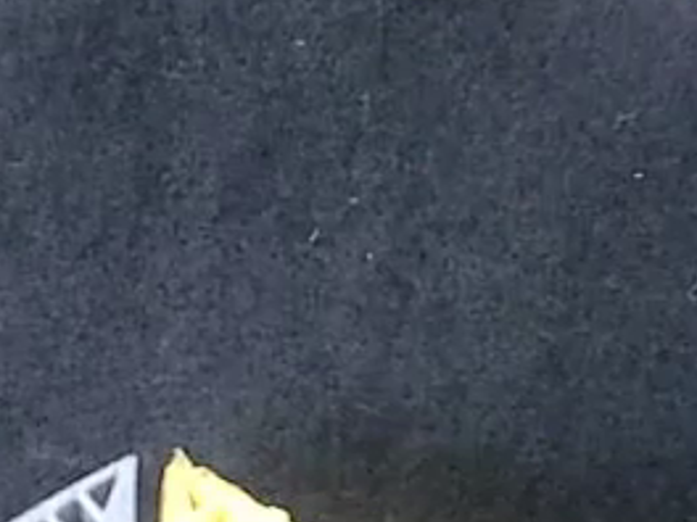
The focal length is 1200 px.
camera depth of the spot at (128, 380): 0.15m
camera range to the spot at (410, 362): 0.15m
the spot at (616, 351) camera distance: 0.15m
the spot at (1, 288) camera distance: 0.16m
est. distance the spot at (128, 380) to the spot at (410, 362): 0.04m
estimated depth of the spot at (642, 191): 0.15m
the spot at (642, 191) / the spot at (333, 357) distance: 0.04m
